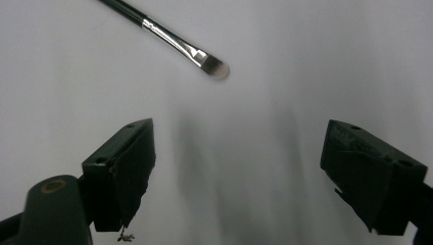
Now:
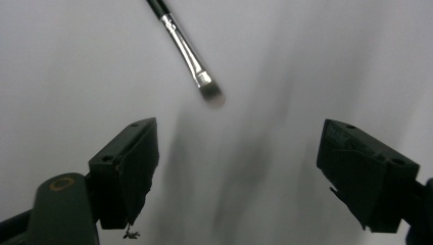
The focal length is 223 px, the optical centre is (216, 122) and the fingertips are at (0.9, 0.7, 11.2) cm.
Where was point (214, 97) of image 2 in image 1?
[218, 68]
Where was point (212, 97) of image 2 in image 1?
[216, 69]
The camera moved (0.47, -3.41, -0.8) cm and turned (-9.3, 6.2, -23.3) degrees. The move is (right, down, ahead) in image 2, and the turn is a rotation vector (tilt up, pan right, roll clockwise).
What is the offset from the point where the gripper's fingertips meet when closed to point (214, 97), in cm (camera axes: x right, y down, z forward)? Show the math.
Same point in image 1: (218, 68)
Lens distortion: small
Corrected for the turn = (218, 68) rotated by (9.3, -6.2, 23.3) degrees = (224, 29)
Parallax in y = 29 − 97 = -68 px
Pixels from centre = 29 − 122 = -93 px
Depth = (focal length × move down − pixels from centre × move ahead) / parallax = (223 × (-3.41) − (-93) × (-0.8)) / (-68) = (-760.43 − 74.4) / (-68) = -834.83 / (-68) = 12.3 cm
Right of the camera = (x − centre x) × depth / focal length = (214 − 216) × 12.3 / 223 = -0.1 cm
Down from the camera = (y − centre y) × depth / focal length = (97 − 122) × 12.3 / 223 = -1.4 cm
Offset = (right, down, depth) − fingertips = (-0.1, -1.4, 12.3) − (0.9, 0.7, 11.2) = (-1.0, -2.1, 1.1) cm
If I closed now, would that point be between the fingertips? no
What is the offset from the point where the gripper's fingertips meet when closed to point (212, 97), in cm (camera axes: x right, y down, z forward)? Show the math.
Same point in image 1: (216, 69)
Lens distortion: small
Corrected for the turn = (216, 69) rotated by (9.3, -6.2, 23.3) degrees = (221, 29)
Parallax in y = 29 − 97 = -68 px
Pixels from centre = 29 − 122 = -93 px
Depth = (focal length × move down − pixels from centre × move ahead) / parallax = (223 × (-3.41) − (-93) × (-0.8)) / (-68) = (-760.43 − 74.4) / (-68) = -834.83 / (-68) = 12.3 cm
Right of the camera = (x − centre x) × depth / focal length = (212 − 216) × 12.3 / 223 = -0.2 cm
Down from the camera = (y − centre y) × depth / focal length = (97 − 122) × 12.3 / 223 = -1.4 cm
Offset = (right, down, depth) − fingertips = (-0.2, -1.4, 12.3) − (0.9, 0.7, 11.2) = (-1.1, -2.1, 1.1) cm
If I closed now, would that point be between the fingertips? no
